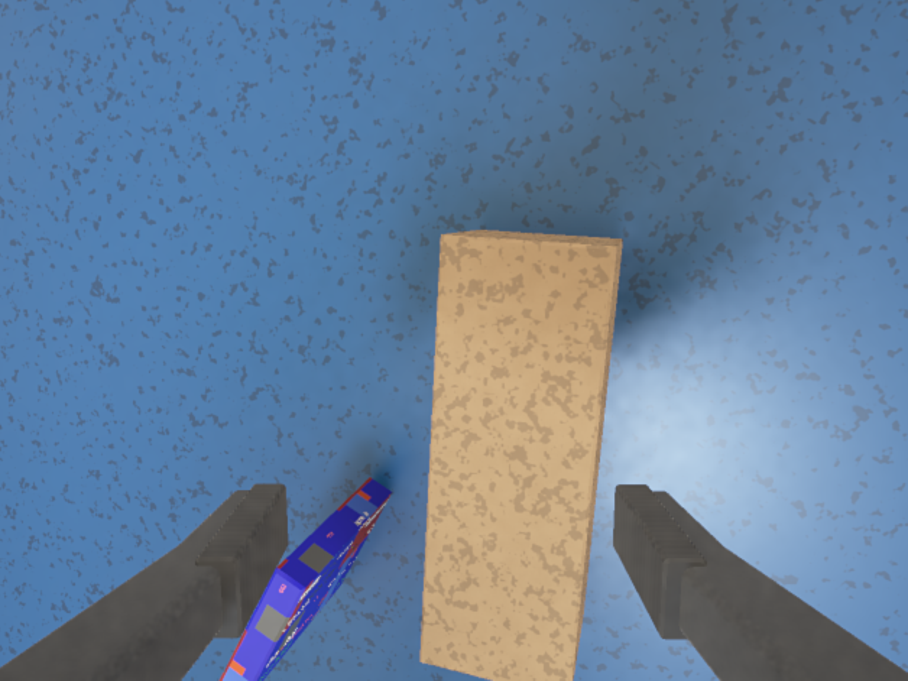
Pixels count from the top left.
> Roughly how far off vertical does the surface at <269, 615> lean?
90°
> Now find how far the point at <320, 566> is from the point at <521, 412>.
2.7 inches
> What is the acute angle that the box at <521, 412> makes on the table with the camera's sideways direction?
87°
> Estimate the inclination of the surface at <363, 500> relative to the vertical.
0°
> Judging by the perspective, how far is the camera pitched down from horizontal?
70°
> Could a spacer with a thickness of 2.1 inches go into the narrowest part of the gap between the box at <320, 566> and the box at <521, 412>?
nope
